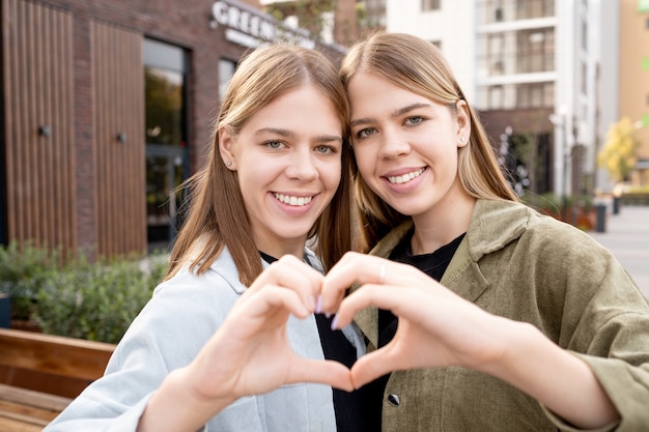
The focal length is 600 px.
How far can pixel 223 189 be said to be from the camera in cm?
197

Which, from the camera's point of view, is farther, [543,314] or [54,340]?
[54,340]

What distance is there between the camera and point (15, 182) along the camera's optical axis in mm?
10500

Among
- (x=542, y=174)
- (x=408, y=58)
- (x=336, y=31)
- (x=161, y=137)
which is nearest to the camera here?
(x=408, y=58)

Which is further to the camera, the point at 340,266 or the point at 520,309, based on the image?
the point at 520,309

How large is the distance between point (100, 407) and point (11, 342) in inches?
104

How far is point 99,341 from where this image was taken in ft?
13.0

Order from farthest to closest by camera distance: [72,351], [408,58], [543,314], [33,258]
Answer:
[33,258] > [72,351] > [408,58] > [543,314]

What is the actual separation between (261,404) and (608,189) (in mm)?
64587

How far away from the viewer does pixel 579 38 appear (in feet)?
120

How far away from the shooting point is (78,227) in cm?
1163

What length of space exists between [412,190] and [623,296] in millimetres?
764

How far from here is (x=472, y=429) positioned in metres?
1.68

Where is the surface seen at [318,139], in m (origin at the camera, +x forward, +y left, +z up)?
(1.85, 0.02, 0.24)

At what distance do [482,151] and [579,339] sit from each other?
0.89 m

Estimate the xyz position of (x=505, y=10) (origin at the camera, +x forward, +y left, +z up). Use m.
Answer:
(33.53, -10.08, 11.44)

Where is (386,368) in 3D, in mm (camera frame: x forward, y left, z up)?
(1159, -119, -294)

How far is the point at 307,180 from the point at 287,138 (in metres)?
0.15

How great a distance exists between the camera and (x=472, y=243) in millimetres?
1868

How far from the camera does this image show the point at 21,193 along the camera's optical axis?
416 inches

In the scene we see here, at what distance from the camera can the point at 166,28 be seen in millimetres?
13875

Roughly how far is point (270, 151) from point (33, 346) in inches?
94.4

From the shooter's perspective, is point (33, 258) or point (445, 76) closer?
point (445, 76)
